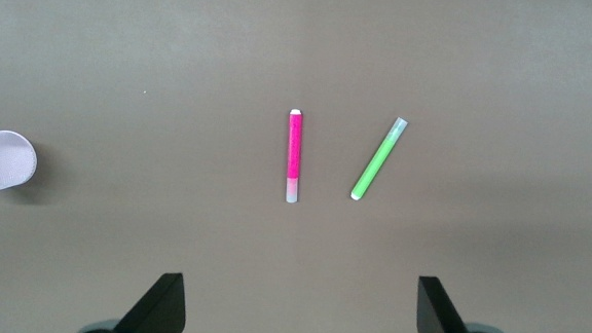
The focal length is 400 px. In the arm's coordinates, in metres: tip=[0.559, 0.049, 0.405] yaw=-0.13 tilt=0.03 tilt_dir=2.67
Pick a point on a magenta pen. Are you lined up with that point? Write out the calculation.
Magenta pen: pixel (295, 155)
Going straight down, the gripper lands at: (330, 153)
Offset right in the image ~ -0.049 m
Offset up in the image ~ -0.001 m
Image right, in the arm's axes = (cos(yaw), sin(yaw)) = (cos(-0.13), sin(-0.13)) = (0.992, -0.130)
Image up, in the arm's axes = (-sin(yaw), cos(yaw)) = (0.130, 0.992)
Move = offset right * image right + offset up * image up = -0.049 * (0.992, -0.130) + (-0.001) * (0.130, 0.992) = (-0.049, 0.005) m
New position = tip + move = (0.559, 0.049) + (-0.049, 0.005) = (0.510, 0.054) m
Length of the move = sqrt((-0.049)**2 + 0.005**2) = 0.049 m
Lined up (within 0.02 m)? 0.049 >= 0.02, so no
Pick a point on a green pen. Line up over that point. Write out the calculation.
Green pen: pixel (378, 159)
Going straight down, the gripper lands at: (330, 153)
Offset right in the image ~ 0.068 m
Offset up in the image ~ -0.008 m
Image right, in the arm's axes = (cos(yaw), sin(yaw)) = (cos(-0.13), sin(-0.13)) = (0.992, -0.130)
Image up, in the arm's axes = (-sin(yaw), cos(yaw)) = (0.130, 0.992)
Move = offset right * image right + offset up * image up = 0.068 * (0.992, -0.130) + (-0.008) * (0.130, 0.992) = (0.066, -0.017) m
New position = tip + move = (0.559, 0.049) + (0.066, -0.017) = (0.625, 0.032) m
Length of the move = sqrt(0.066**2 + (-0.017)**2) = 0.068 m
Lined up before the move (within 0.02 m)? 0.068 >= 0.02, so no
